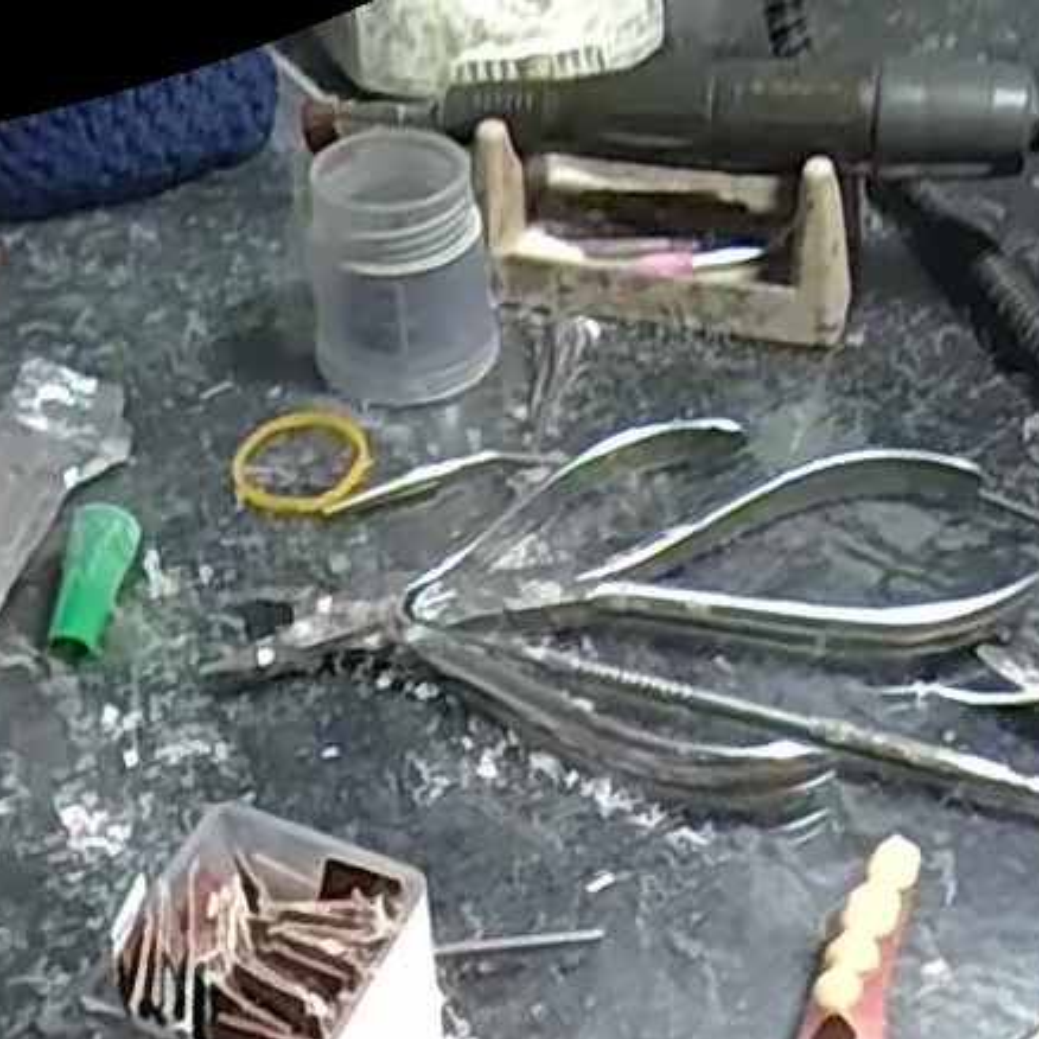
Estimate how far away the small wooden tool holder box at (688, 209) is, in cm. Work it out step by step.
Edge pixels: (481, 213), (851, 254)
True size: about 9.5 cm
Size in the image = sqrt((851 - 481)^2 + (254 - 213)^2) = 372 px
Focal length: about 1480 px
Depth = focal length * true size / size in the image = 1480 * 9.5 / 372 = 37.8 cm
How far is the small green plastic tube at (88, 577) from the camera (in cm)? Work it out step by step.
Edge pixels: (113, 503), (72, 653)
True size: about 3.1 cm
Size in the image = sqrt((113 - 72)^2 + (653 - 503)^2) = 156 px
Depth = focal length * true size / size in the image = 1480 * 3.1 / 156 = 29.4 cm
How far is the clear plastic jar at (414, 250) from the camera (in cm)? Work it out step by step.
Edge pixels: (388, 127), (412, 407)
True size: about 6.7 cm
Size in the image = sqrt((412 - 388)^2 + (407 - 127)^2) = 281 px
Depth = focal length * true size / size in the image = 1480 * 6.7 / 281 = 35.3 cm
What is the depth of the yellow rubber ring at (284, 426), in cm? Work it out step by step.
Edge pixels: (230, 462), (372, 462)
True size: about 3.2 cm
Size in the image = 372 - 230 = 142 px
Depth = focal length * true size / size in the image = 1480 * 3.2 / 142 = 33.4 cm
